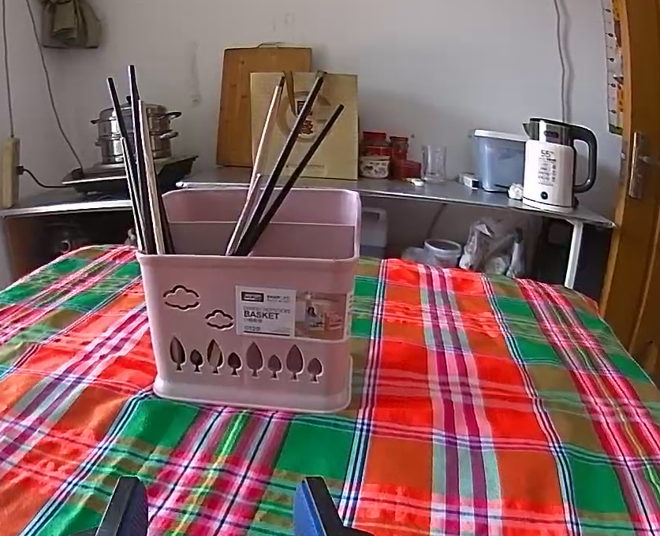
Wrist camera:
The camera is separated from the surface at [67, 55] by 1575mm.
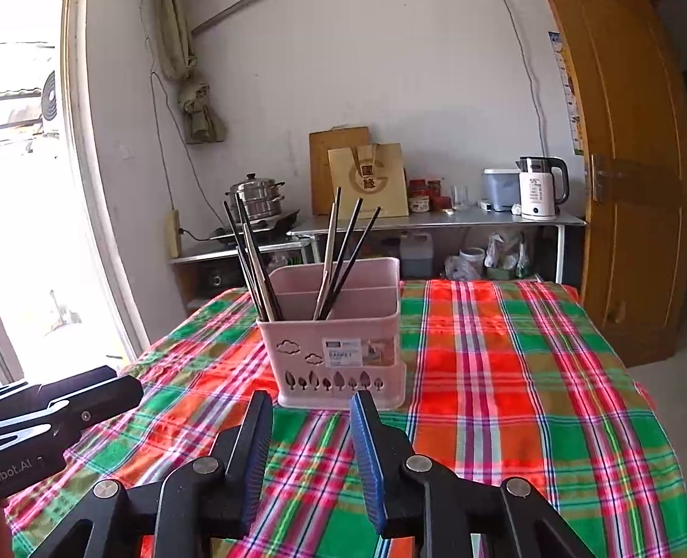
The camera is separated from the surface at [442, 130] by 1470mm.
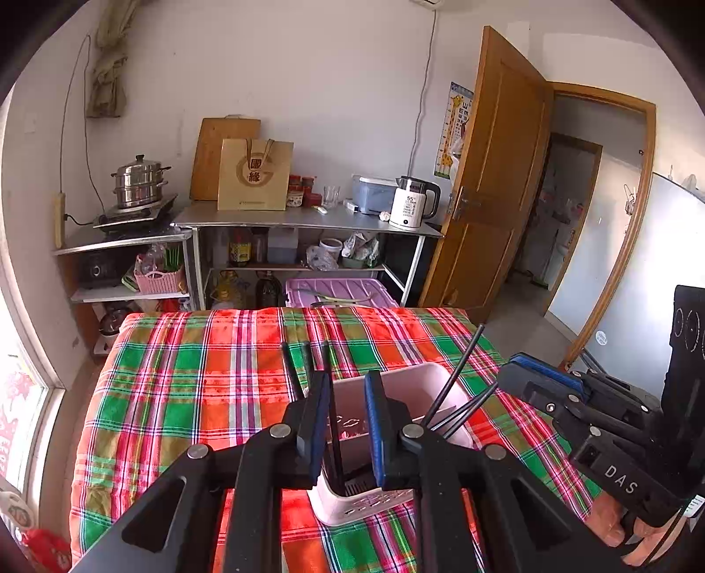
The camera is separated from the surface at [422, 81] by 1129mm.
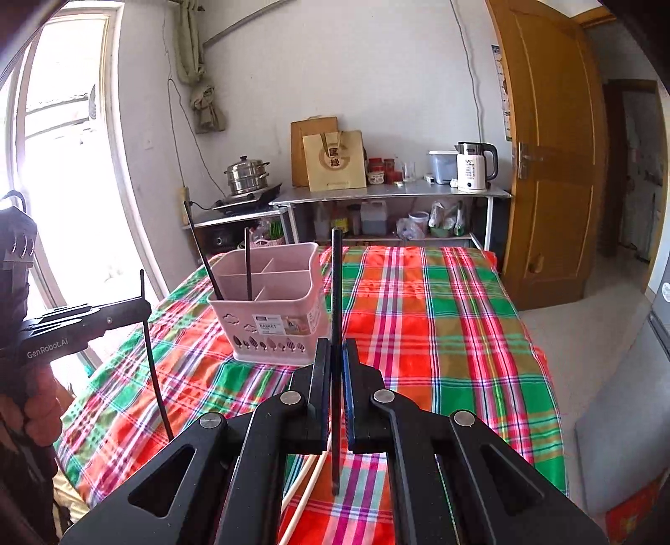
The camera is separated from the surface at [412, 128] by 1291mm.
